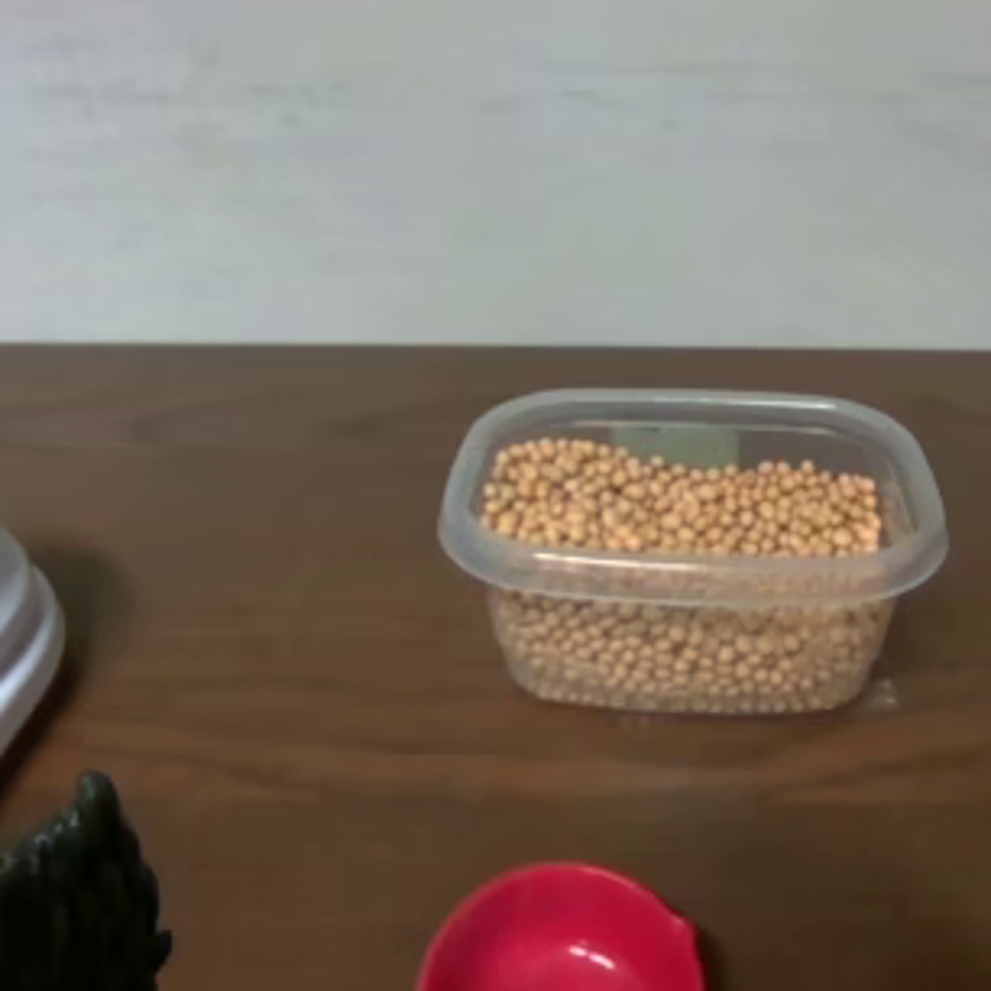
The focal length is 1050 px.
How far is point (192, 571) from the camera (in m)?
0.42
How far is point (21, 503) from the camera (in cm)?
46.7
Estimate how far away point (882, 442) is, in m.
0.38
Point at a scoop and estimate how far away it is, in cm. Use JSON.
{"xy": [565, 979], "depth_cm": 25.5}
